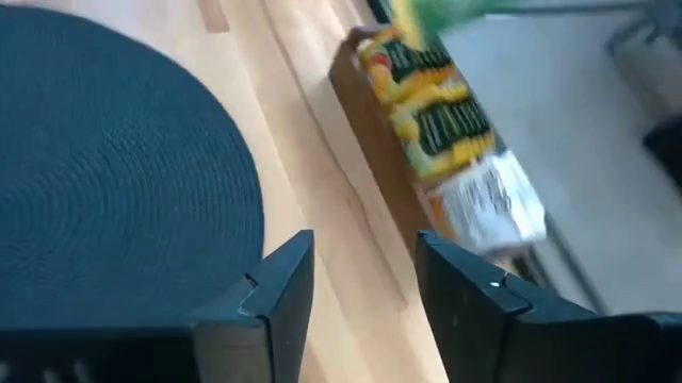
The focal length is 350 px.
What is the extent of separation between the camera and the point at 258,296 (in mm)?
65

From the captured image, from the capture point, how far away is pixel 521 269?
33.8 centimetres

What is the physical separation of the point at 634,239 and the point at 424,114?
197.4 centimetres

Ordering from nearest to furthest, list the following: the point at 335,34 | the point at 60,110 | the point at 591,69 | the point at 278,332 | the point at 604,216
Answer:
the point at 278,332 → the point at 60,110 → the point at 335,34 → the point at 604,216 → the point at 591,69

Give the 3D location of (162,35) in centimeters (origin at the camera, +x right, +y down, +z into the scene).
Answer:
(-16.8, -14.8, 32.9)

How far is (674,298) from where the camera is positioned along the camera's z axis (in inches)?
62.77

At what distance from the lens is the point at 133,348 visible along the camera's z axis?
0.110 feet

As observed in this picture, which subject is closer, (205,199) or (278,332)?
(278,332)

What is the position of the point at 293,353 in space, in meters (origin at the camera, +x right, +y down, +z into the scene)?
(-0.010, 0.037, 0.078)

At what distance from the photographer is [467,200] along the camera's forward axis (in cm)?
28.9

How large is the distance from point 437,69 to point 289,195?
17.7cm

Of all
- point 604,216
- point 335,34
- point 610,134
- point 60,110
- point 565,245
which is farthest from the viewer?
point 610,134

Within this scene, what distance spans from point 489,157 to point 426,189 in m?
0.058

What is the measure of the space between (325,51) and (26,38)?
26.6cm

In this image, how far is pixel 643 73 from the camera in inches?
87.21

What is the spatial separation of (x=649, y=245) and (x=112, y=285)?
88.26 inches

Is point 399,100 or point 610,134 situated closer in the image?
point 399,100

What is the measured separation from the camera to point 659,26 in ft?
7.365

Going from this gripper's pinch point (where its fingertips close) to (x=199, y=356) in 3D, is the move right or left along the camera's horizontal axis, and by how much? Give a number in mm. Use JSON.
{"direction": "left", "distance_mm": 24}

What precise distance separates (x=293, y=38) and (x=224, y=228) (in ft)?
0.744

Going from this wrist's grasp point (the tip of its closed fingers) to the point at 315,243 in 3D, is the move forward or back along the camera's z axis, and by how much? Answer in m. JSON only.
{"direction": "forward", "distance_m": 0.185}

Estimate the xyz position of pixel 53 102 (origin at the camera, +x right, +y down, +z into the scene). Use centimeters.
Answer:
(-22.4, -6.9, 27.1)

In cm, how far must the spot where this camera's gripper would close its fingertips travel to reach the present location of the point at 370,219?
21.1

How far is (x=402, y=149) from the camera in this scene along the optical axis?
0.310 metres

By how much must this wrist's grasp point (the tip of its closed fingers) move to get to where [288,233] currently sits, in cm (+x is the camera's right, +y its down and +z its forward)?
(-5.2, 1.7, 18.1)

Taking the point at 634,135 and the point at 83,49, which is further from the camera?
the point at 634,135

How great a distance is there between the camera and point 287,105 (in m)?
0.341
